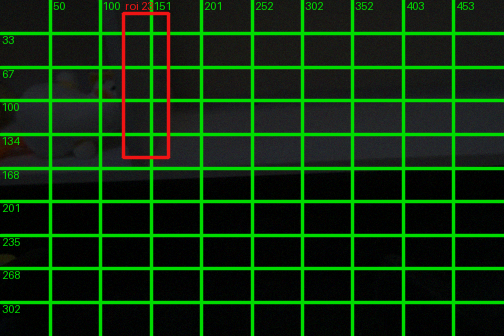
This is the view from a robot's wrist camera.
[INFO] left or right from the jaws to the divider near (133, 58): Left.
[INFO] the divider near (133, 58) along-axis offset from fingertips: 23.3 cm.
